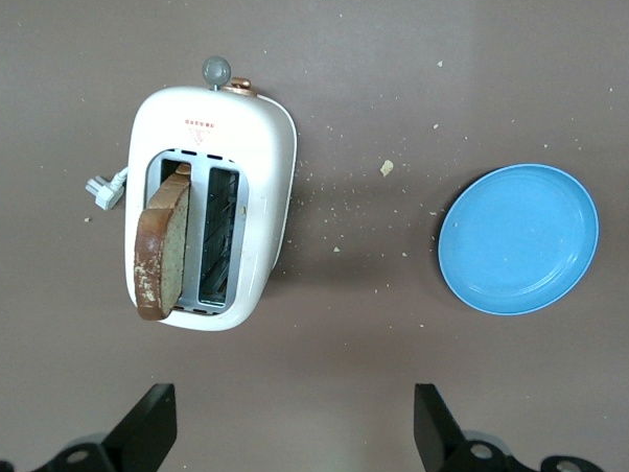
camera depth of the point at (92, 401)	61.5 cm
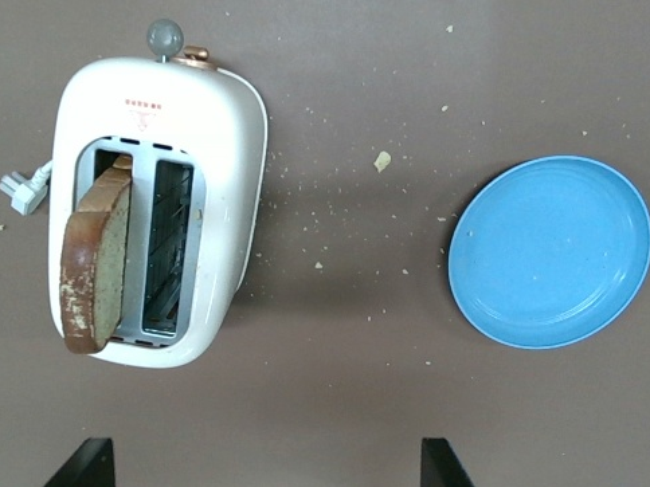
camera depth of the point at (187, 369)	56.6 cm
